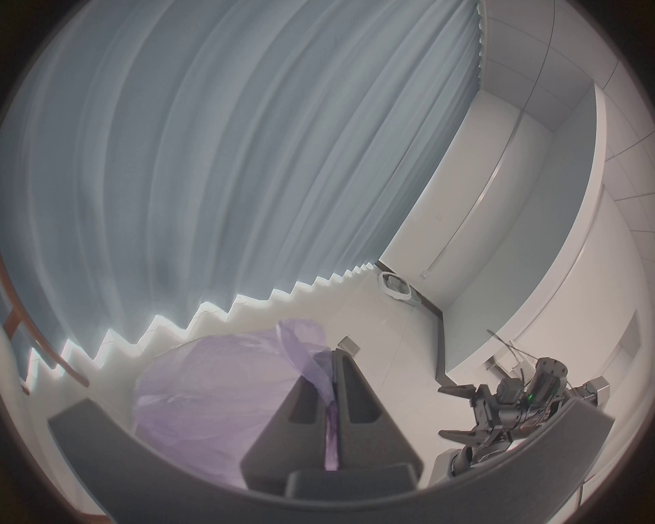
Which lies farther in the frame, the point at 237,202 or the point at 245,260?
the point at 245,260

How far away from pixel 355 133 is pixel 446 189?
5.348 feet

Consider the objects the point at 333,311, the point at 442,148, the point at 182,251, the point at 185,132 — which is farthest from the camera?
the point at 442,148

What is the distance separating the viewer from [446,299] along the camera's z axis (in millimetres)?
1788

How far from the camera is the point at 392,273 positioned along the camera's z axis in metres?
1.995

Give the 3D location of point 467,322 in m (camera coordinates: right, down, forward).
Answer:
(1.145, 0.493, 1.162)

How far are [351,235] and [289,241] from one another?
1.899ft

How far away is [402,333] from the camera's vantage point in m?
1.263

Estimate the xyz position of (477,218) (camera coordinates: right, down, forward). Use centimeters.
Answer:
(163.1, -48.4, 152.0)

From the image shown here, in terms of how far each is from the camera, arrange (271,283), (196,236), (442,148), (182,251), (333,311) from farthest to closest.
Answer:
(442,148) > (333,311) > (271,283) > (196,236) > (182,251)

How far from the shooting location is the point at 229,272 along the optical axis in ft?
2.028

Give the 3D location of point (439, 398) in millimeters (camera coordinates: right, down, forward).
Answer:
(707, 859, 819)

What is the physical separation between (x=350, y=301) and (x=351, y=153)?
3.294ft

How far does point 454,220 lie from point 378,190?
4.067ft

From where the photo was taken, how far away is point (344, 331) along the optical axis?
1.025 metres

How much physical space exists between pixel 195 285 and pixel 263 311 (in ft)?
1.291

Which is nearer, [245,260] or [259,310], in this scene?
[245,260]

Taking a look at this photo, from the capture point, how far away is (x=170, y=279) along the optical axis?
429 millimetres

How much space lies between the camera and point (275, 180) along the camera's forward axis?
48.3 centimetres

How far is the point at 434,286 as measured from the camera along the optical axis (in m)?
1.851

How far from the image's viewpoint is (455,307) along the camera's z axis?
63.20 inches

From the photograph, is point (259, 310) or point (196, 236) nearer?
point (196, 236)

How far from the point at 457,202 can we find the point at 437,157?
538 millimetres
